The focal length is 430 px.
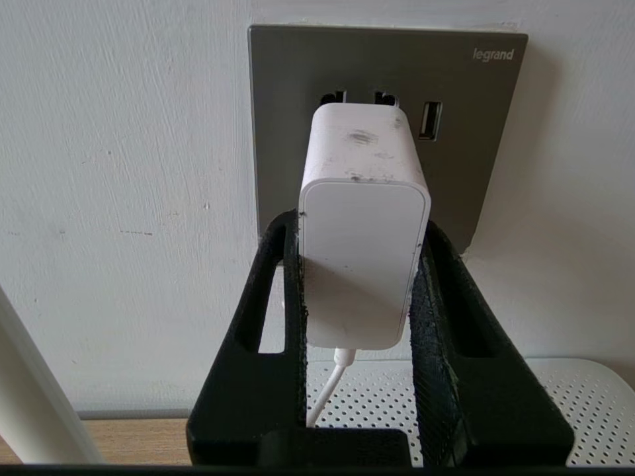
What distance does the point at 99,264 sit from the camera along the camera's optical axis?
0.619ft

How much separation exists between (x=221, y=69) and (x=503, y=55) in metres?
0.093

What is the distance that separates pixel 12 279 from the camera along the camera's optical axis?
0.192 m

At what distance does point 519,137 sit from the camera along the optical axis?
161 mm

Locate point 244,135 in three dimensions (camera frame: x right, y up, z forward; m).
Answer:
(-0.027, 0.038, 0.158)

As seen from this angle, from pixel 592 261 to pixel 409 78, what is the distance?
0.127 m

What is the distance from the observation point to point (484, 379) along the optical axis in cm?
7.4

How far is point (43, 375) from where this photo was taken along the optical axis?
0.262 feet

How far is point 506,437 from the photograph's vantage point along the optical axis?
0.212ft

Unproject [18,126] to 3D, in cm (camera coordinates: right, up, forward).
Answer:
(-10.9, 4.0, 15.4)

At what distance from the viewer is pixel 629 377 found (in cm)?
24.3

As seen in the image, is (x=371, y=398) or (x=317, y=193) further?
(x=371, y=398)

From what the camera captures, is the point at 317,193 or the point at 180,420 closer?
the point at 317,193

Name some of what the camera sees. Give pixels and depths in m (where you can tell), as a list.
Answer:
- thin white cord (329,387)
- socket plate (474,165): 0.160 m
- router (586,410): 0.200 m
- adapter (362,225)

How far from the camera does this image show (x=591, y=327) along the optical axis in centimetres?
22.1

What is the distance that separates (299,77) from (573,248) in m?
0.143

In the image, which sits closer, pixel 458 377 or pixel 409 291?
pixel 458 377

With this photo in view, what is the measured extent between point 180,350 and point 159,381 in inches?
1.16
